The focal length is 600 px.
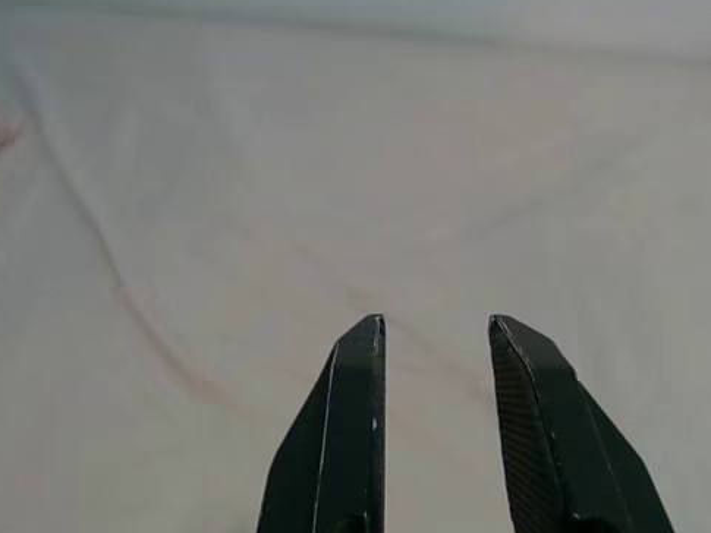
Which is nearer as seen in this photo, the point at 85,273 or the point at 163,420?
the point at 163,420

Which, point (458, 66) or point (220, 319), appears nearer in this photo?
point (220, 319)

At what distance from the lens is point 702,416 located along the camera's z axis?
434 millimetres

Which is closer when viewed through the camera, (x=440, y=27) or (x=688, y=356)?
(x=688, y=356)

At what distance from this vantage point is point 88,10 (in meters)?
0.92

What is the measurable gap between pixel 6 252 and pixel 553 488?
60.3cm

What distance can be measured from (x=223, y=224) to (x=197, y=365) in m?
0.16

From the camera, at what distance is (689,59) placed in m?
0.85

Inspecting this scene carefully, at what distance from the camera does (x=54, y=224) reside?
589 millimetres

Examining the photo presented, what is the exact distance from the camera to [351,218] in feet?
1.94

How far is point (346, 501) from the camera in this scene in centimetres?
6.9

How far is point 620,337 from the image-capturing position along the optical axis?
48.7cm

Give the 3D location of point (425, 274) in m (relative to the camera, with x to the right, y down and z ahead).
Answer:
(0.065, 0.007, 0.539)

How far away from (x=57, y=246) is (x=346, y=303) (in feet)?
0.92

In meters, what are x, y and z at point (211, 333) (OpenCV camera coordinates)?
(-0.117, 0.055, 0.493)

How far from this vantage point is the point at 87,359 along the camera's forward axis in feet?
1.57

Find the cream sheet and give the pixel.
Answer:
(359,160)

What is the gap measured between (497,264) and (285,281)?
197 millimetres
